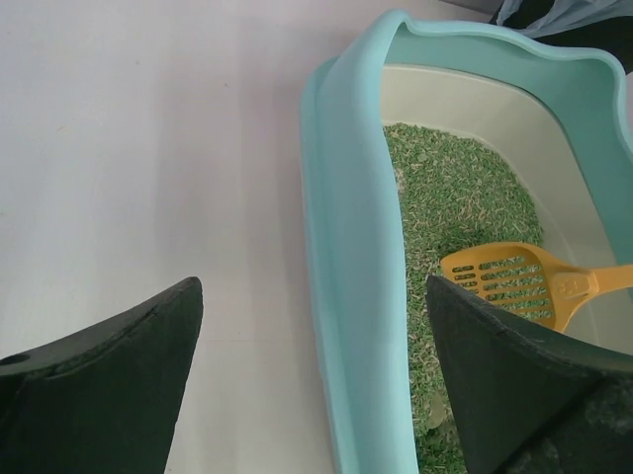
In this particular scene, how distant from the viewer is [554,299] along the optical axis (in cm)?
33.1

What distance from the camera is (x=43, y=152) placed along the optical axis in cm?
34.5

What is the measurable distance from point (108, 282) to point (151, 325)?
25.8 centimetres

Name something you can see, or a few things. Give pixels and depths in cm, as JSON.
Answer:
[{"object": "scoop", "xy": [524, 282], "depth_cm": 35.7}]

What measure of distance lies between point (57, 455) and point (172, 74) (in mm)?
422

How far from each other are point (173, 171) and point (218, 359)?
7.25 inches

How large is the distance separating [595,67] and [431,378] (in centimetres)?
32.9

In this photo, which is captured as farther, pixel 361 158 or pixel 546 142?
pixel 546 142

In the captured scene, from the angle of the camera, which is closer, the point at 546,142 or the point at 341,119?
the point at 341,119

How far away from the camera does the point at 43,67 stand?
37.4cm

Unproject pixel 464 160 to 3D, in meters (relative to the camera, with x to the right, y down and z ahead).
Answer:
(0.180, -0.096, 0.477)

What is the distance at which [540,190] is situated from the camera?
0.463 m

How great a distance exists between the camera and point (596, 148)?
38.6cm

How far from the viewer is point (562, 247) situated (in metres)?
0.441

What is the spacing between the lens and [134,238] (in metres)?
0.342

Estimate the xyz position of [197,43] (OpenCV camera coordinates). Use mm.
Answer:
(-140, -223, 438)

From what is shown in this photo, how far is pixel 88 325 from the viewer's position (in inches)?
12.14

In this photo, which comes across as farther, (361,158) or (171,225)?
(171,225)
